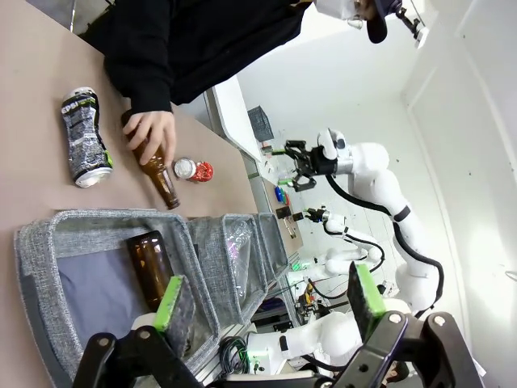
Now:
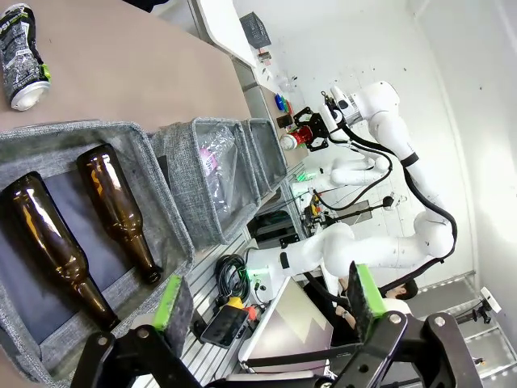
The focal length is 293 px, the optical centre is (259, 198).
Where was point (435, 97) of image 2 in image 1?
[427, 186]
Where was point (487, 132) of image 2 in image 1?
[476, 215]
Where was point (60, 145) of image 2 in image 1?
[113, 225]
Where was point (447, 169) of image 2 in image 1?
[438, 255]
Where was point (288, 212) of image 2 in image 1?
[283, 300]
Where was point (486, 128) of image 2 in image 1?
[476, 211]
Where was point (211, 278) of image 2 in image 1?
[215, 356]
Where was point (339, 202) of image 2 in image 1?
[332, 291]
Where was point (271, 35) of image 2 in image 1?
[273, 128]
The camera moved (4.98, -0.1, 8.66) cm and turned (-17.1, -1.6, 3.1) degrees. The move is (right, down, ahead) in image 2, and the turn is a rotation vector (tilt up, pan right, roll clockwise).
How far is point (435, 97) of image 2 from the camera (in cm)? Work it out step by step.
Same point in image 1: (427, 186)
Lens distortion: too large to triangulate
Depth ≈ 293.9 cm
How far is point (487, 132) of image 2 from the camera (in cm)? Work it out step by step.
Same point in image 1: (476, 215)
Lens distortion: too large to triangulate
Depth ≈ 219.8 cm
